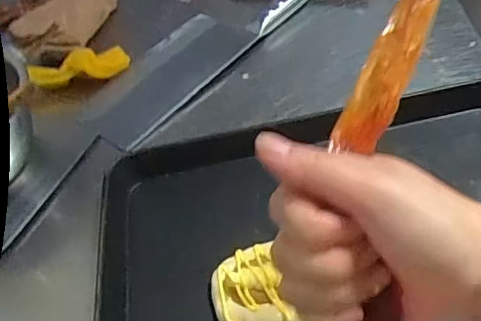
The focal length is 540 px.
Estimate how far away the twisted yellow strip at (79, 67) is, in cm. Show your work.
Edges: (28, 75), (130, 58)
Real span ≈ 11.6 cm
Span in the image = sqrt((130 - 28)^2 + (75 - 58)^2) = 103 px
Distance = focal length * real span / span in the image = 540 * 11.6 / 103 = 60.8 cm
